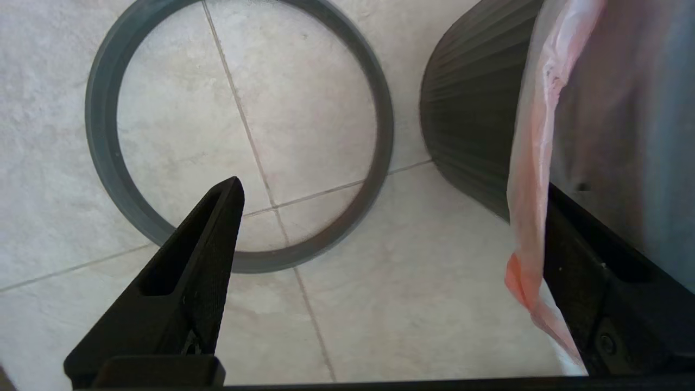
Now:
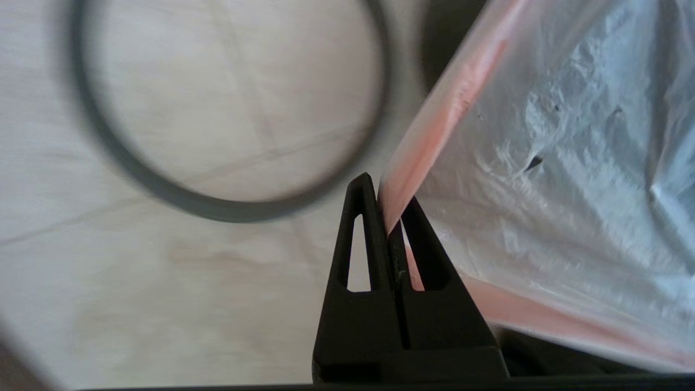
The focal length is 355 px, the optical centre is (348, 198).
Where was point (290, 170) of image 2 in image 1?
[292, 223]
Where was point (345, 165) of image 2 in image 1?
[345, 219]
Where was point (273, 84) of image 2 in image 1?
[277, 142]
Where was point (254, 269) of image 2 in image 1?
[253, 319]
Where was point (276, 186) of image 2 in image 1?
[277, 238]
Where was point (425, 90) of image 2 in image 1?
[426, 148]
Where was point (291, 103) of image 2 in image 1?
[294, 160]
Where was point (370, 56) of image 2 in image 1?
[371, 117]
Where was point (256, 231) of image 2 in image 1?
[256, 281]
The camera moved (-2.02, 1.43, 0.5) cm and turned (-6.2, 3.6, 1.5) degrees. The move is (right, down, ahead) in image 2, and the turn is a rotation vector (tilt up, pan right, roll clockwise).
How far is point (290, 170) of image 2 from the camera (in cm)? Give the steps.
Match in image 1: (292, 223)
Lens distortion: small
Corrected for the turn = (292, 223) rotated by (6.2, -3.6, -1.5) degrees = (269, 186)
Parallax in x = 269 - 290 = -21 px
Pixels from centre = 269 - 348 = -79 px
Depth = (focal length · move right - pixels from centre · move ahead) / parallax = (355 · (-2.02) - (-79) · 0.5) / (-21) = (-717.1 - (-39.5)) / (-21) = -677.6 / (-21) = 32.3 cm
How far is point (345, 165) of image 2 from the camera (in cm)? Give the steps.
Match in image 1: (345, 219)
Lens distortion: small
Corrected for the turn = (345, 219) rotated by (6.2, -3.6, -1.5) degrees = (323, 181)
Parallax in x = 323 - 345 = -22 px
Pixels from centre = 323 - 348 = -25 px
Depth = (focal length · move right - pixels from centre · move ahead) / parallax = (355 · (-2.02) - (-25) · 0.5) / (-22) = (-717.1 - (-12.5)) / (-22) = -704.6 / (-22) = 32.0 cm
